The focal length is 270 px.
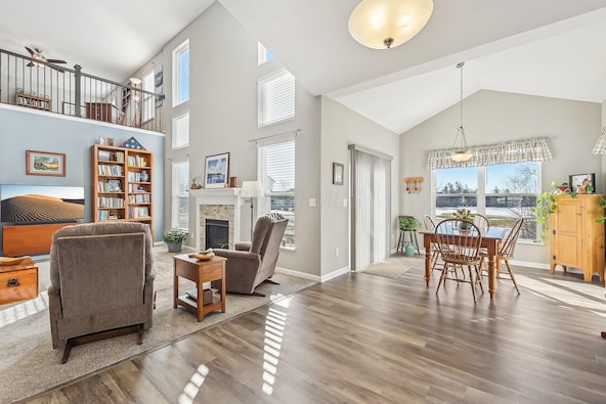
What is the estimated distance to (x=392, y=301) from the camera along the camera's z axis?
11.0 ft

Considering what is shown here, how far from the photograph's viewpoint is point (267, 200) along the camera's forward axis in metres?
4.90

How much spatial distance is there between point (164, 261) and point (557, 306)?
5996 mm

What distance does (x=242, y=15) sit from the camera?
3.07m

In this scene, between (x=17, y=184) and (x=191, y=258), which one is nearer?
(x=191, y=258)

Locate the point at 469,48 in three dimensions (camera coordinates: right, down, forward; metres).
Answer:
(1.71, -1.59, 2.80)

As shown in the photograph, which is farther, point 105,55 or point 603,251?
point 105,55

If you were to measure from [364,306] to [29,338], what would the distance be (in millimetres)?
3232

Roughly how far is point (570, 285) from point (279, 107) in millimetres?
5152

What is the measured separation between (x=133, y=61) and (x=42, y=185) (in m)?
5.31

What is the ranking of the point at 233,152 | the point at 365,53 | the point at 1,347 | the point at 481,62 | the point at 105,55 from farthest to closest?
the point at 105,55 → the point at 233,152 → the point at 481,62 → the point at 365,53 → the point at 1,347

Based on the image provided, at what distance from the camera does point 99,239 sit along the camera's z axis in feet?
6.58

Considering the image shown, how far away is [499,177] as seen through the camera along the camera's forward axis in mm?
5345

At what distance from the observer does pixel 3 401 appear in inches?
61.6

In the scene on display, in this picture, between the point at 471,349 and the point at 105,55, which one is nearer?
the point at 471,349

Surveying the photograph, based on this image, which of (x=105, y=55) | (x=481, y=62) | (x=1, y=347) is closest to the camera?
(x=1, y=347)

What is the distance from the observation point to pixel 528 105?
197 inches

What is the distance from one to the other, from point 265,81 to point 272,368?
4.52 meters

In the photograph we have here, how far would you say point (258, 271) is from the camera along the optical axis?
131 inches

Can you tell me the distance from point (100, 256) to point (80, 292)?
12.2 inches

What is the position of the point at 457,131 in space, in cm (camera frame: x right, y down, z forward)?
(326, -150, 576)

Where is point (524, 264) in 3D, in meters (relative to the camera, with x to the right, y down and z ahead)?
(4.11, 1.16, 5.11)

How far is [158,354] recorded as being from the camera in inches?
82.8
